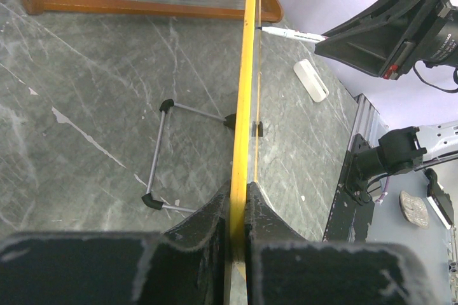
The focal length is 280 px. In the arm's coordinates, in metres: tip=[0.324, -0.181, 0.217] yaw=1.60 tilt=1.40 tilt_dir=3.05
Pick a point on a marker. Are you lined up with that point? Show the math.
Marker: pixel (308, 37)
Spot straight below the gripper: (131, 239)
Gap right in the image ≈ 0.101 m
Gap up in the image ≈ 0.213 m
Image right, in the arm's axes = (cos(yaw), sin(yaw)) = (cos(1.60), sin(1.60)) = (-0.029, 1.000)
Image up, in the arm's axes = (-sin(yaw), cos(yaw)) = (-1.000, -0.029)
Move = gap right × image right + gap up × image up = 0.101 × (-0.029, 1.000) + 0.213 × (-1.000, -0.029) = (-0.216, 0.095) m
Goal = tip + move = (0.324, -0.181) + (-0.216, 0.095) = (0.108, -0.086) m
Distance to move = √((-0.216)² + 0.095²) = 0.236 m
Lined up (within 0.02 m)? 0.236 ≥ 0.02, so no
